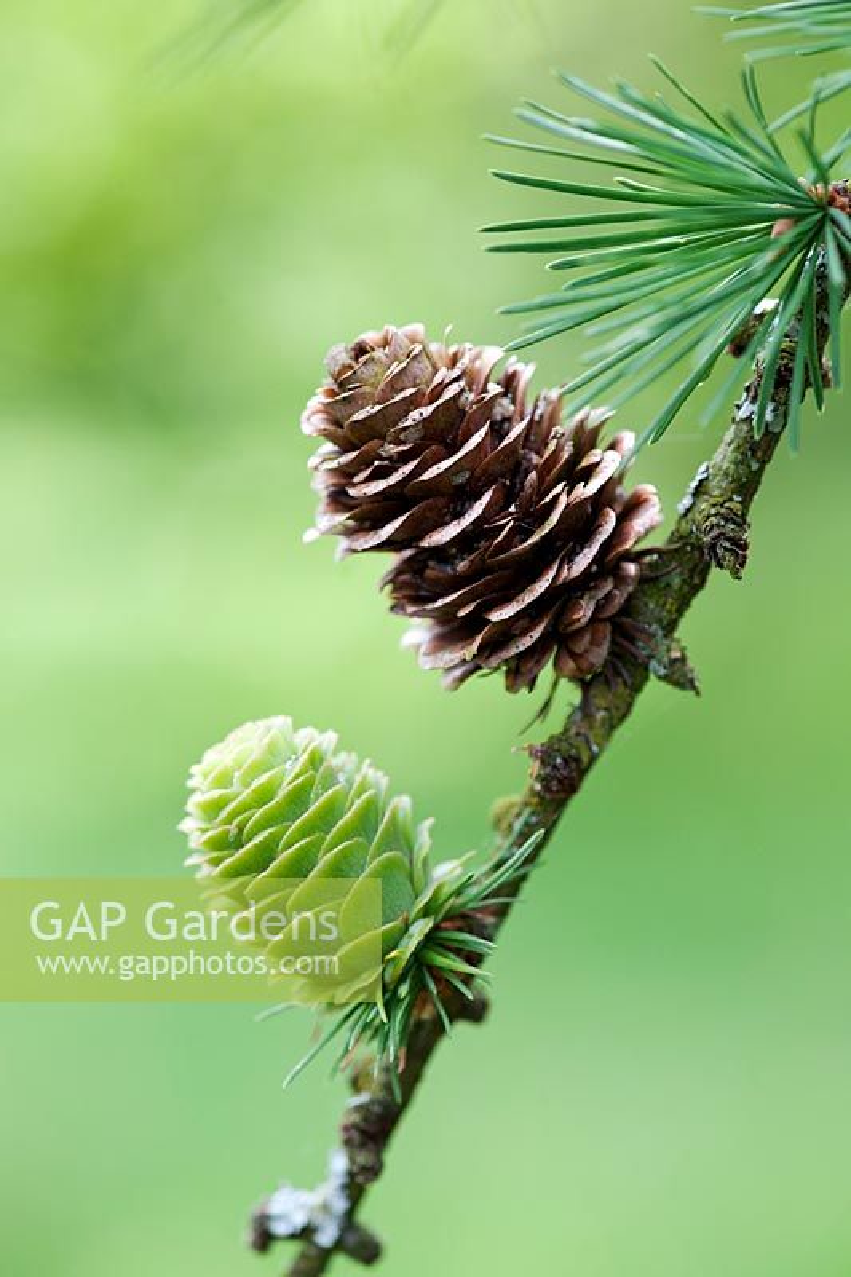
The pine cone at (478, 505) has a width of 2.1 cm.
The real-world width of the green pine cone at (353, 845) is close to 1.6 cm.
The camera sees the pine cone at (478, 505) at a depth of 15.2 cm.
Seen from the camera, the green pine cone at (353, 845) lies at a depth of 15.7 cm.
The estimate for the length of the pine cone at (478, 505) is 3.1 cm.
